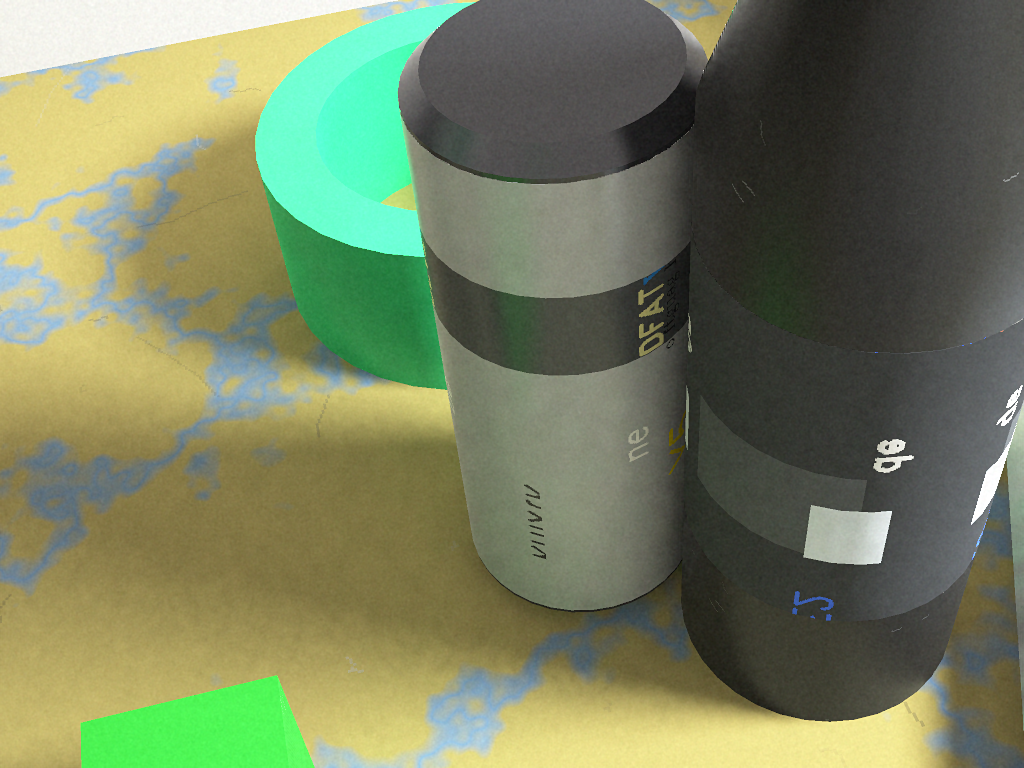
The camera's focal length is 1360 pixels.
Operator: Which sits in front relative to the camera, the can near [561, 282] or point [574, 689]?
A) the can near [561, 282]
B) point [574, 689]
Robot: A)
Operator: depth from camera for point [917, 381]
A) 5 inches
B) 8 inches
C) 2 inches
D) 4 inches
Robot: B)
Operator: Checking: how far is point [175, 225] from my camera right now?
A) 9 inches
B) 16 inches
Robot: B)
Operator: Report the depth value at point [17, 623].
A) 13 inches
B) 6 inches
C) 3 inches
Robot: A)
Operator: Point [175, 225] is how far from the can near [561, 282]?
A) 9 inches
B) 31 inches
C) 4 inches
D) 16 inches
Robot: A)
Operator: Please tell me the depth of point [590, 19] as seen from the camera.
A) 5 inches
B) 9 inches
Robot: B)
